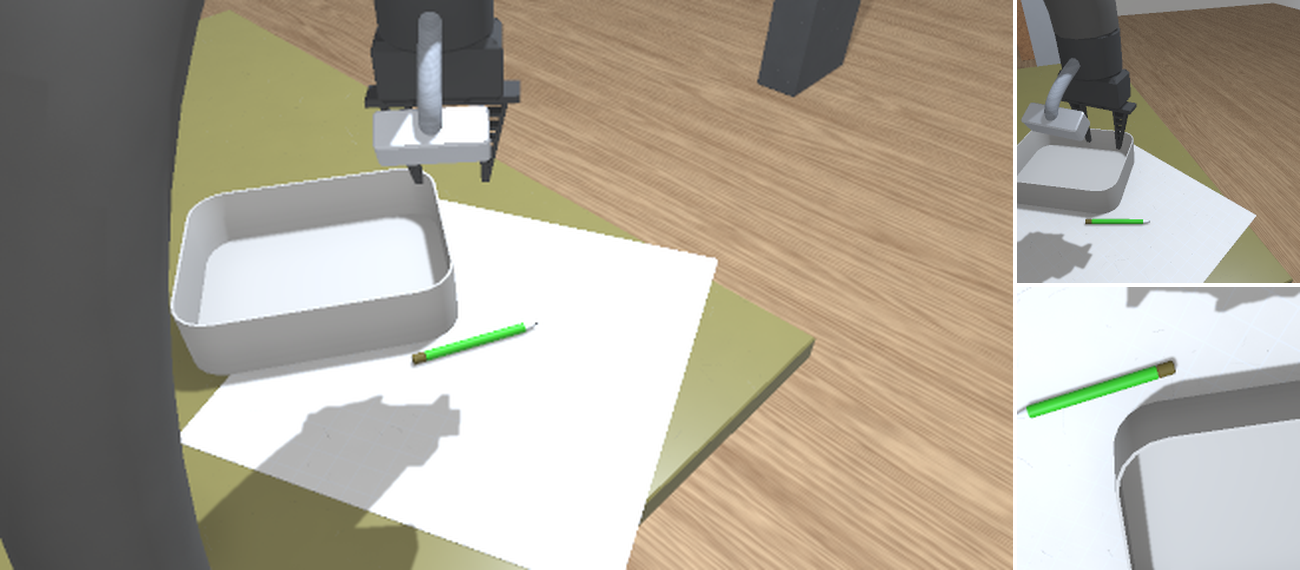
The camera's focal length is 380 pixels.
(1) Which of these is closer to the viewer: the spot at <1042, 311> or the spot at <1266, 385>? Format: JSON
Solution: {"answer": "spot at <1042, 311>"}
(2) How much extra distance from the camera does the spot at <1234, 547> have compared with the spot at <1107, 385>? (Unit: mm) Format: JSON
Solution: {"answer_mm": 81}
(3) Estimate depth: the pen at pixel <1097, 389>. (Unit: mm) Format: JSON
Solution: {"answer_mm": 263}
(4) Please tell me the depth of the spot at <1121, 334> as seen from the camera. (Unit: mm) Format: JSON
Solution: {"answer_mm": 260}
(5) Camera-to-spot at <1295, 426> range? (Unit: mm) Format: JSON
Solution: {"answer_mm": 302}
